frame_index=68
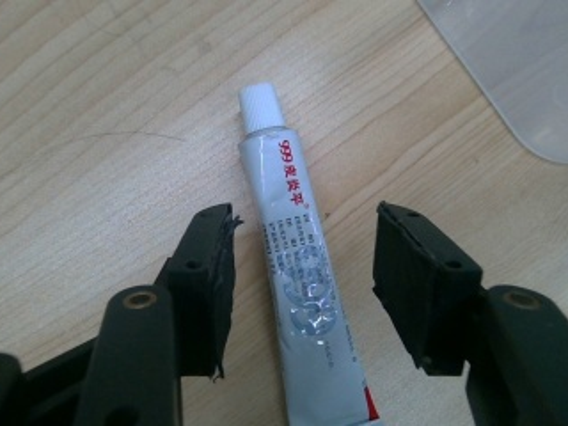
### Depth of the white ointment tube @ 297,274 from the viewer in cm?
Approx. 12.3 cm

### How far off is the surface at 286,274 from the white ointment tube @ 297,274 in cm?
Approx. 0.3 cm

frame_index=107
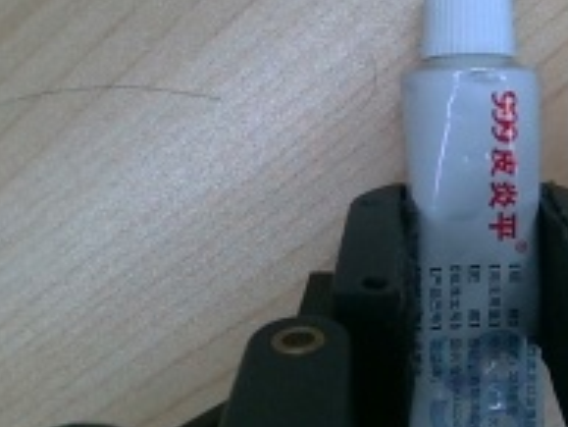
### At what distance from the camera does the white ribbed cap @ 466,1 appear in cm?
Approx. 8.1 cm

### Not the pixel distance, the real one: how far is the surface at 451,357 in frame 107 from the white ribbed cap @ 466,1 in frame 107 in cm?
Approx. 4.8 cm

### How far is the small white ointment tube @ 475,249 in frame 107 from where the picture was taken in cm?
Approx. 8.3 cm

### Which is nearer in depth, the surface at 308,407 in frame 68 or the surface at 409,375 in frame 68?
The surface at 308,407 in frame 68

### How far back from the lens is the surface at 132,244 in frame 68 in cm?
Approx. 13.8 cm

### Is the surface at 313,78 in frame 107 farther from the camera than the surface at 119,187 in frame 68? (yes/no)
No

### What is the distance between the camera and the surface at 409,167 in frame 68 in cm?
Approx. 15.2 cm

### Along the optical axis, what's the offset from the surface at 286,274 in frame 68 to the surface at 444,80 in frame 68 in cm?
Approx. 3.2 cm

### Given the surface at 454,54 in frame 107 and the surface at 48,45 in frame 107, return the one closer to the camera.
The surface at 454,54 in frame 107

